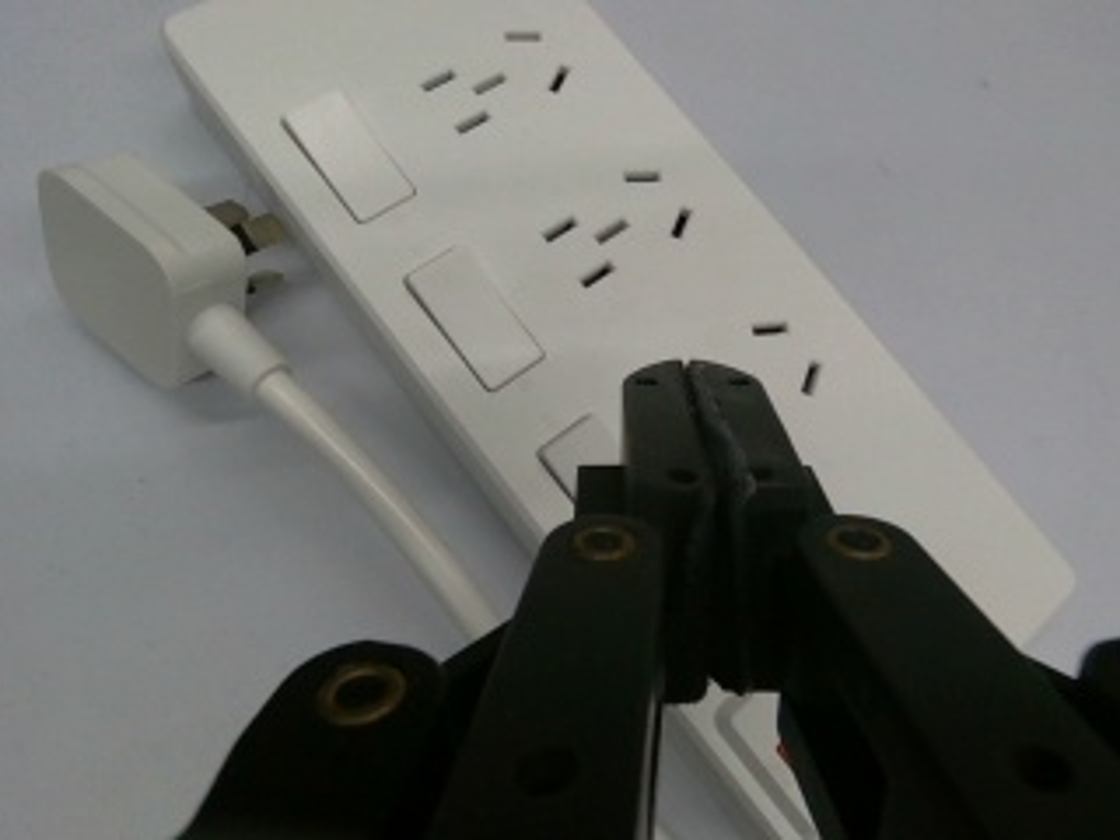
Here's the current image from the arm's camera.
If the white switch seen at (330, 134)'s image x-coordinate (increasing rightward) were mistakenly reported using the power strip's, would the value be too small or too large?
Too large
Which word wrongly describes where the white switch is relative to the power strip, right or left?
Right
